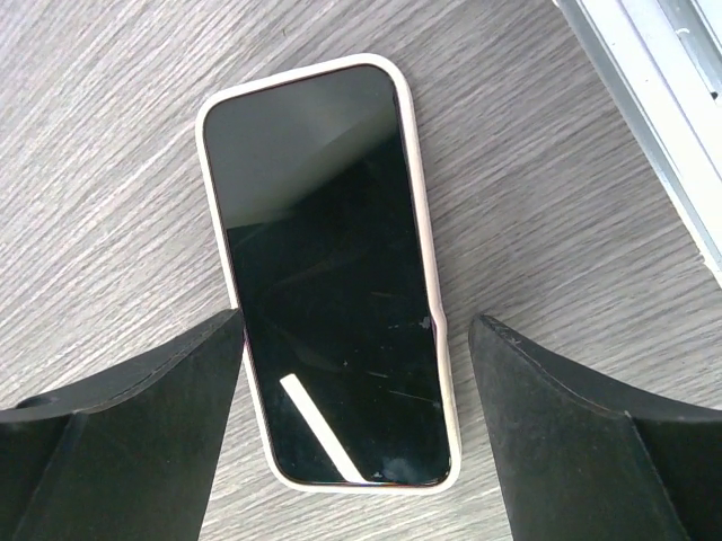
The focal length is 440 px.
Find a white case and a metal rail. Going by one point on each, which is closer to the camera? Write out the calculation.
White case: at (328, 272), depth ~ 15.3 cm
Metal rail: at (654, 102), depth ~ 12.8 cm
Depths: 12.8 < 15.3
Answer: metal rail
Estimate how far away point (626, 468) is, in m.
0.061
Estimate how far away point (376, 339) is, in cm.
15.3
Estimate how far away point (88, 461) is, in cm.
6.6
